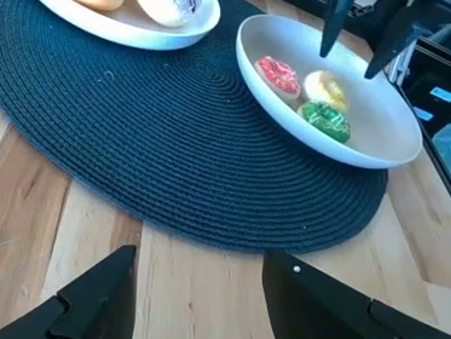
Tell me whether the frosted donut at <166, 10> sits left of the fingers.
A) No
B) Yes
B)
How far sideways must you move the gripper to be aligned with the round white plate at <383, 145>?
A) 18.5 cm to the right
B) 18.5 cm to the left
A)
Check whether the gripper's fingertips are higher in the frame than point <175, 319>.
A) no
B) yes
B)
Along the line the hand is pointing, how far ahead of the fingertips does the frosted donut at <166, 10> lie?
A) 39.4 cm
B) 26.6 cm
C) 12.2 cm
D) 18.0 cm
B)
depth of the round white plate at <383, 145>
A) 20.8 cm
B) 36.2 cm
B)
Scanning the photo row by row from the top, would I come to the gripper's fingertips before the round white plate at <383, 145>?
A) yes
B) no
B)
